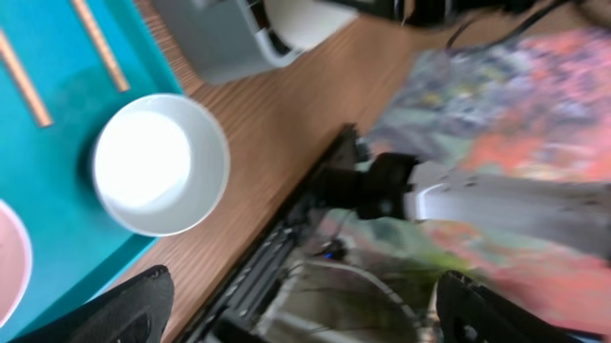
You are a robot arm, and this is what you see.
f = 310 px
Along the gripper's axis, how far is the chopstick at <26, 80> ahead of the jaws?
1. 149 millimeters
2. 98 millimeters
1.
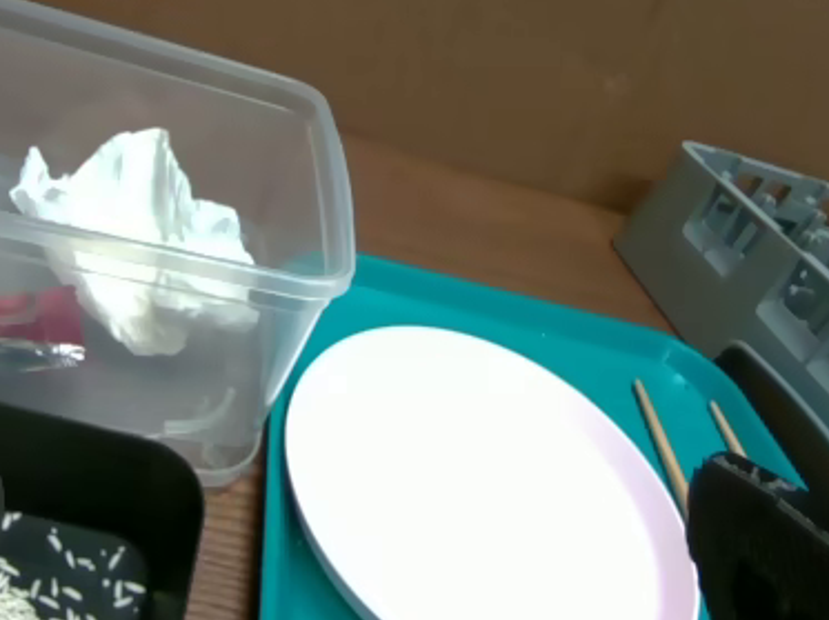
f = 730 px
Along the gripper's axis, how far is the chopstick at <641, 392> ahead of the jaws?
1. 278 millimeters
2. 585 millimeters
1.
